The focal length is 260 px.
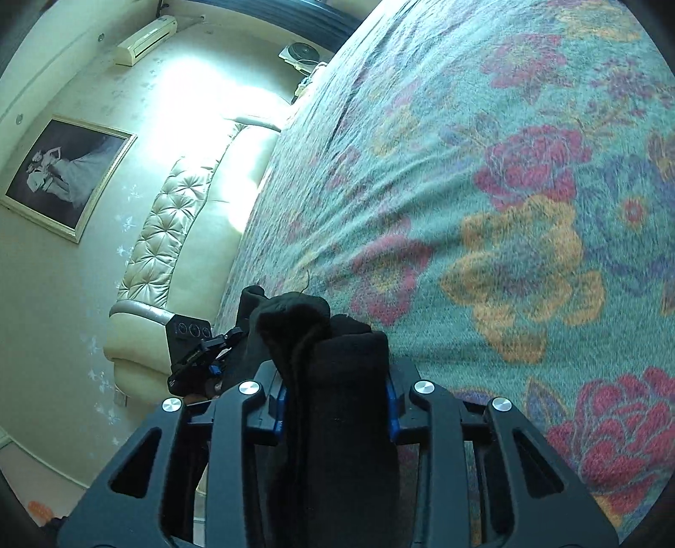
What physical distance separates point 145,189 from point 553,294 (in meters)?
1.932

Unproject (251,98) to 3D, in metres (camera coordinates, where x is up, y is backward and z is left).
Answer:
(1.257, -1.508, 0.616)

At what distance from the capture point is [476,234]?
0.128m

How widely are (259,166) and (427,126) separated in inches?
53.79

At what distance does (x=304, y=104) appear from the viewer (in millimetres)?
1183

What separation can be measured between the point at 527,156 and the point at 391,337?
140mm

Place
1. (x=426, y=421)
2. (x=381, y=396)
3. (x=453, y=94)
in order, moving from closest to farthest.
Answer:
(x=426, y=421) < (x=381, y=396) < (x=453, y=94)

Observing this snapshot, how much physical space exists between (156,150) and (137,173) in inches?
8.40

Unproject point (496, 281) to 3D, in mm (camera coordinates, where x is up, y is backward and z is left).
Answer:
(-4, -111, -77)

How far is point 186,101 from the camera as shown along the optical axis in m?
1.502

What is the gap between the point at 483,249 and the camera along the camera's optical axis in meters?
0.122

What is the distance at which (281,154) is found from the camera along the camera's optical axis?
109.9cm

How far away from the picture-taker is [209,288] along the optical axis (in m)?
1.155

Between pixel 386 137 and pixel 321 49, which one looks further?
pixel 321 49

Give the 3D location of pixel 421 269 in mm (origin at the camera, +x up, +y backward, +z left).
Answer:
(3, -160, -53)

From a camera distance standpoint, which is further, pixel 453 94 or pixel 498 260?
pixel 453 94

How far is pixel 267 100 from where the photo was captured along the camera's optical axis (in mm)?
1539

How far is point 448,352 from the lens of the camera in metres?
0.124

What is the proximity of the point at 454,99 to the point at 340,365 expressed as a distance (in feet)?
0.726

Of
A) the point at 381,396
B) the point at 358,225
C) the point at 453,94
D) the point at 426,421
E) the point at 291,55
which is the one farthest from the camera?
the point at 291,55

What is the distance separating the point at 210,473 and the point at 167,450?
1.6 cm

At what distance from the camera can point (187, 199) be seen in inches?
48.87

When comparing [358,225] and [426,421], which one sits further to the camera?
[358,225]
